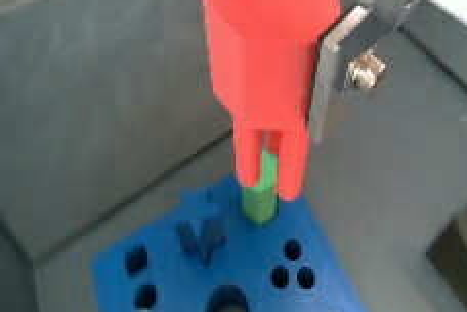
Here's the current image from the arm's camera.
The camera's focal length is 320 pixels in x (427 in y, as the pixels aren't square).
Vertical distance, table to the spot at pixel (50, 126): 87 mm
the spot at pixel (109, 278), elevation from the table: 50 mm
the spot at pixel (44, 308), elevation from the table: 0 mm
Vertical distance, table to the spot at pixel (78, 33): 136 mm
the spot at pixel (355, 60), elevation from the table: 294 mm
